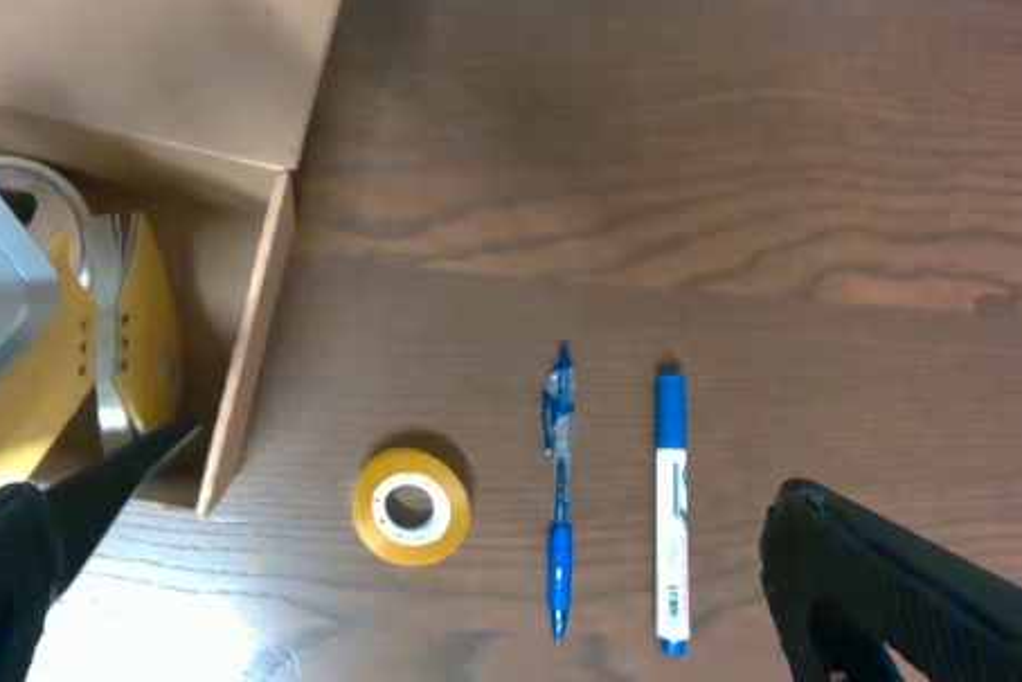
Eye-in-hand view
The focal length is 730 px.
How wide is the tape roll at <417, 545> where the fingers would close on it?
0.056 m

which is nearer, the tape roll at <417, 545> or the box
The box

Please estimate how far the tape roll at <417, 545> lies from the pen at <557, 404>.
0.100 m

